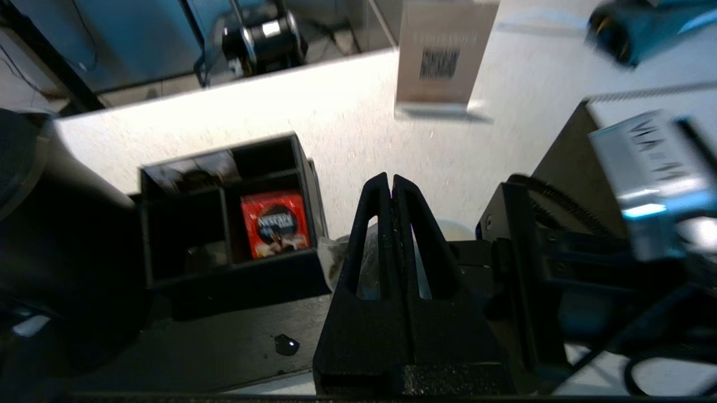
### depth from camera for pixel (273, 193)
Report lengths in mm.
376

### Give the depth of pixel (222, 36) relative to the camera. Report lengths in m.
1.471

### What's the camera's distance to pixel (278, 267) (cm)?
35.3

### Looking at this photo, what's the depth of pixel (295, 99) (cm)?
52.6

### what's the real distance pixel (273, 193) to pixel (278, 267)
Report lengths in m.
0.077

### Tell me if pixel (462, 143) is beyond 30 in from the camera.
Nope

